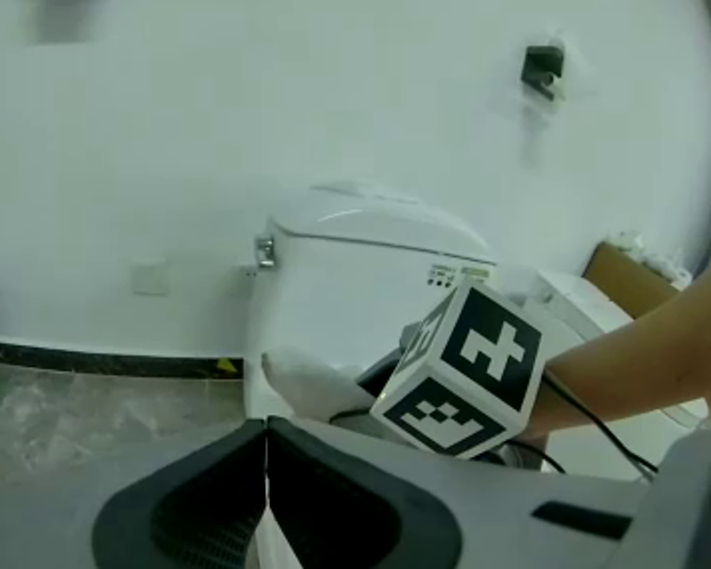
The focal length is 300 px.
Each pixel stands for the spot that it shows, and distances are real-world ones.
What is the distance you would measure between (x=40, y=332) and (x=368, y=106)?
101.1 cm

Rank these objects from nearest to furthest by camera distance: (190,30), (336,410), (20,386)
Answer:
1. (336,410)
2. (190,30)
3. (20,386)

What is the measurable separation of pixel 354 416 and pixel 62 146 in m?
0.68

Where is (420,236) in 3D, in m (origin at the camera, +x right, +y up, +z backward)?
(0.095, 0.068, -0.452)

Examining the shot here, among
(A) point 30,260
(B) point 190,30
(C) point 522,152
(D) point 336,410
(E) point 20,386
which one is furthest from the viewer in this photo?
(C) point 522,152

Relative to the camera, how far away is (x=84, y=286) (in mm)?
519

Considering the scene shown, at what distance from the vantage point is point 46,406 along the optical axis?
0.48 m

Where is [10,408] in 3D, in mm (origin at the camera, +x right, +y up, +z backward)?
(-845, -355, -417)

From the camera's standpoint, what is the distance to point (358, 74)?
1.859 feet

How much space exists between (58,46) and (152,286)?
561mm

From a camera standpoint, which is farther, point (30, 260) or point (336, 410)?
point (30, 260)

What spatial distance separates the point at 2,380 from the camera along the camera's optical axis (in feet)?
1.47

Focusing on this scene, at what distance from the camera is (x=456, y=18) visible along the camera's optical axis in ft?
1.93

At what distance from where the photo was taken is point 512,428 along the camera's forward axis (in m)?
0.15

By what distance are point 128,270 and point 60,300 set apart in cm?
21.6

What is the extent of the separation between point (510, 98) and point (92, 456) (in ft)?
4.58

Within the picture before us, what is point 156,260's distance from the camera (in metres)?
0.57

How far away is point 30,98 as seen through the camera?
0.29m

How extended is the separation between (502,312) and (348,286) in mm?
272

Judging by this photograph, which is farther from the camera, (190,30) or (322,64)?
(322,64)

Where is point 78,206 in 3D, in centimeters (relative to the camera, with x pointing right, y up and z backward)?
(-55.8, 16.4, -43.6)

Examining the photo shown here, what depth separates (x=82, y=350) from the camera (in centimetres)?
59.2

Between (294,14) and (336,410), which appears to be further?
(294,14)
